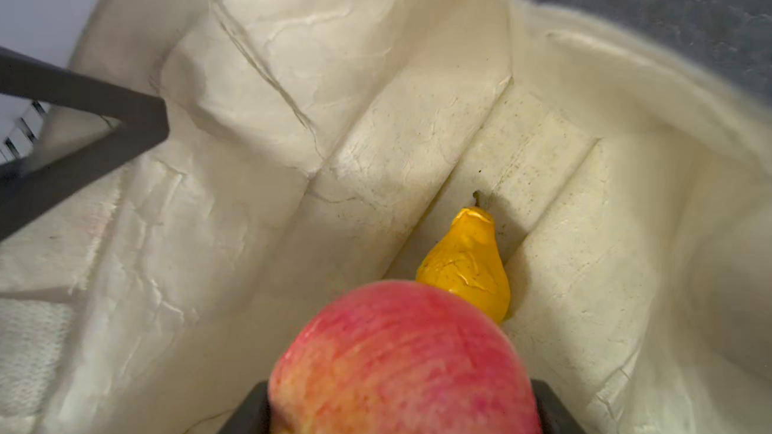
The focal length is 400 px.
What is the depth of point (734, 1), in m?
0.299
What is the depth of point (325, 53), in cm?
16.0
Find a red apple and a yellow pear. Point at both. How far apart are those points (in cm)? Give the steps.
Red apple: at (407, 377), depth ≈ 7.5 cm
Yellow pear: at (466, 268), depth ≈ 27.1 cm
Offset across the image ≈ 5.0 cm
Depth offset = 27.1 - 7.5 = 19.6 cm
Distance = sqrt(offset across the image^2 + depth offset^2) = sqrt(5.0^2 + 19.6^2) = 20.2 cm
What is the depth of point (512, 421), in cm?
7.6
